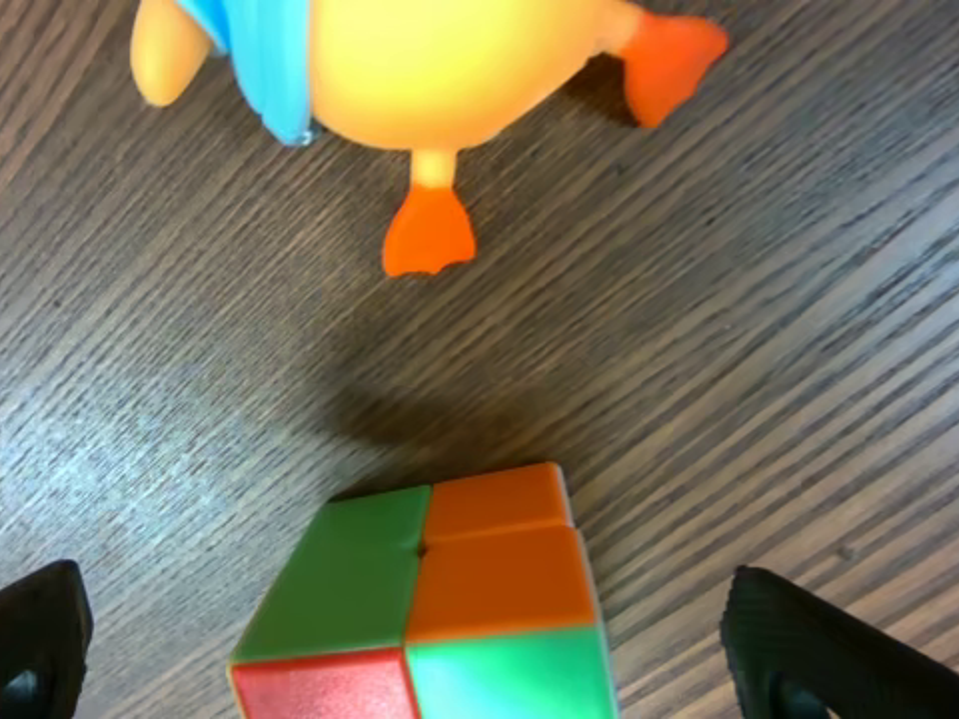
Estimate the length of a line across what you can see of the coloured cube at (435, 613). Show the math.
Actual size ≈ 5.0 cm
Endpoints: (237, 647), (591, 588)
Size in pixels = √((591 - 237)² + (647 - 588)²) = 359 px
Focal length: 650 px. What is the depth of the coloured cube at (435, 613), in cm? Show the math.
Depth = focal length × actual size / size in pixels = 650 × 5.0 / 359 = 9.1 cm
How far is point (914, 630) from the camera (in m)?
0.123
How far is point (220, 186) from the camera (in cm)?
12.2
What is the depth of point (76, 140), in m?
0.124
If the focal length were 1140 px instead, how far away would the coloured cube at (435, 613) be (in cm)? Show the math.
Depth = focal length × actual size / size in pixels = 1140 × 5.0 / 359 = 15.9 cm
